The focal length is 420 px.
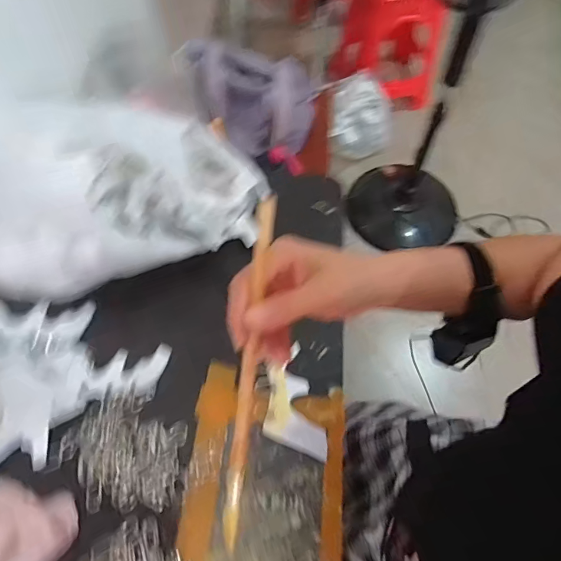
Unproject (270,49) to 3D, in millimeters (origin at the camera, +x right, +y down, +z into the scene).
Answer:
(-43, -1003, 1809)

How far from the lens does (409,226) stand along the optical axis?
1.67 m

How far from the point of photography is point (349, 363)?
1.50 m

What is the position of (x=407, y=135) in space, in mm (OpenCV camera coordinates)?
(460, -521, 1500)

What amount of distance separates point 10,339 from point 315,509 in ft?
1.57

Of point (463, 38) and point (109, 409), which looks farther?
point (463, 38)

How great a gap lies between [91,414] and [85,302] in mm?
169

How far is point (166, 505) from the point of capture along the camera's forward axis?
0.54m

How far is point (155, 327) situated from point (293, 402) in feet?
0.92

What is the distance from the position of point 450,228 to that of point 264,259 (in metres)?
1.49

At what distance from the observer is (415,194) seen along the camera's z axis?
1611 millimetres

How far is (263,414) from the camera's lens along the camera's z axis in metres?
0.59

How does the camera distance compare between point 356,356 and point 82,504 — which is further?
point 356,356

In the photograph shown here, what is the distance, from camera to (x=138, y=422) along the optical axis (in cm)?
58.4

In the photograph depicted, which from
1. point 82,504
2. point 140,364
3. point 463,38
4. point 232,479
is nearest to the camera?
point 232,479

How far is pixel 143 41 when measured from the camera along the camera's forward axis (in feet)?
6.08

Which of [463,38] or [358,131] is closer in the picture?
[463,38]

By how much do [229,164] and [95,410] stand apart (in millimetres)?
438

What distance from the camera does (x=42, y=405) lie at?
58.1 centimetres

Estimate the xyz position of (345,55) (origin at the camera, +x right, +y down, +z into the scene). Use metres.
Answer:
(0.279, -0.965, 1.788)

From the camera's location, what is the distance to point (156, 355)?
24.99 inches

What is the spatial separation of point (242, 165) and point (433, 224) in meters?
1.11

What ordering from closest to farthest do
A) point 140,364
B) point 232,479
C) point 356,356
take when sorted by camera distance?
point 232,479 < point 140,364 < point 356,356
